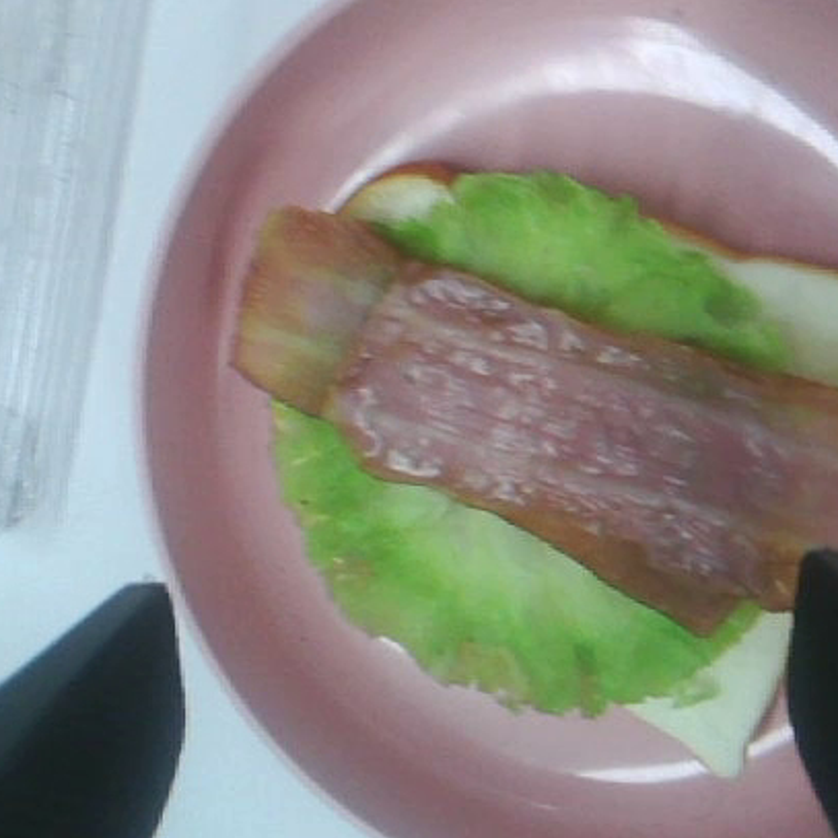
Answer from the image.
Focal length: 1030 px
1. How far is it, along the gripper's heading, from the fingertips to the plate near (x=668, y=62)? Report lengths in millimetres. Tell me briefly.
136 millimeters along the approach axis.
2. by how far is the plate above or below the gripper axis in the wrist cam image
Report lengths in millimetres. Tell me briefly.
Just 55 millimeters up.
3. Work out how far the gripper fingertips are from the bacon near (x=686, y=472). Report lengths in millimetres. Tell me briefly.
Looks like 94 millimeters.
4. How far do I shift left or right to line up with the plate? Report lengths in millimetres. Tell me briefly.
Something like 48 millimeters right.
